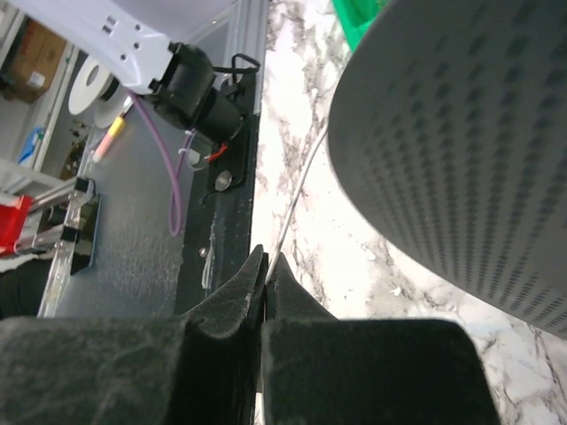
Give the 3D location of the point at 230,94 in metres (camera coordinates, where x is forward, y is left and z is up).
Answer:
(0.530, 0.085, 0.185)

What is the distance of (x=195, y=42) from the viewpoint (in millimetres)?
685

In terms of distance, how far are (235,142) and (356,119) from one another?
434mm

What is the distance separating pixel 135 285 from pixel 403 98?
0.562 m

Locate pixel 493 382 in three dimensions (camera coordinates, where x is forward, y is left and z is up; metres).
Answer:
(0.241, -0.146, -0.118)

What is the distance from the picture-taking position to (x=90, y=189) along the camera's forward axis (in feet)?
2.513

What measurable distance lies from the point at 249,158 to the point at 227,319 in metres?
0.412

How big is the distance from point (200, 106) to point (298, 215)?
188 mm

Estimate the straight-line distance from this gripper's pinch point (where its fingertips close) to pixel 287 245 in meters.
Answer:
0.241

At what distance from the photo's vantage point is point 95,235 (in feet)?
2.253

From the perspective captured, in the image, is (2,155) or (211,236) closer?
(211,236)

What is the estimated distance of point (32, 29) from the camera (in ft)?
6.680

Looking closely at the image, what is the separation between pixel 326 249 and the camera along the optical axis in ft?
1.176

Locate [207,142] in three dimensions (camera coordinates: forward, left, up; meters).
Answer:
(0.521, 0.118, 0.108)

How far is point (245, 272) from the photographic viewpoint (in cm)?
11.7

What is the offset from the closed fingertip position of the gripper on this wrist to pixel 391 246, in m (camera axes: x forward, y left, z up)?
(0.168, -0.102, -0.009)

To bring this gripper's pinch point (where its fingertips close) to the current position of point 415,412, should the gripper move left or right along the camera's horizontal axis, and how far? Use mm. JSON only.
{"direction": "right", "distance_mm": 17}

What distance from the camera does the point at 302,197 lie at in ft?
1.308

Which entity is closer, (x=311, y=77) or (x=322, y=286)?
(x=322, y=286)

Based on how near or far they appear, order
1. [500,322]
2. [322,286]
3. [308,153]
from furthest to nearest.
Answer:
[308,153] > [322,286] > [500,322]

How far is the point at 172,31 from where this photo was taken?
0.704 meters

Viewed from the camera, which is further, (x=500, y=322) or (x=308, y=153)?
(x=308, y=153)

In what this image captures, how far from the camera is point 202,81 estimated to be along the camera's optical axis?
0.417 metres

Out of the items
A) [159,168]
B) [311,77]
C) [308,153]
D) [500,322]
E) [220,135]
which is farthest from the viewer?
[159,168]

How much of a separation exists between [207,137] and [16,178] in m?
1.889

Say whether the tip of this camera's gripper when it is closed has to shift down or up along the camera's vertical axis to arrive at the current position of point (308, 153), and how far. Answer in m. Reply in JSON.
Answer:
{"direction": "up", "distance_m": 0.092}

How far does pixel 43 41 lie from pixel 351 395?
2.732m
